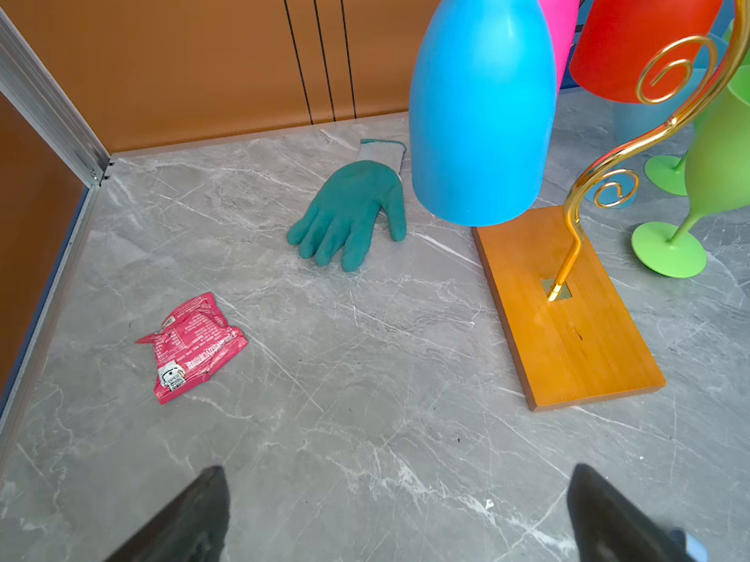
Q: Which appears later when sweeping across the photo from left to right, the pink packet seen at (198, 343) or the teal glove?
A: The teal glove.
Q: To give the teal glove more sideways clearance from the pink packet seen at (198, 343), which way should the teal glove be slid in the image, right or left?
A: Right.
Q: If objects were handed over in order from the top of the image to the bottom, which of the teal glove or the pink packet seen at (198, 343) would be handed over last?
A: The pink packet.
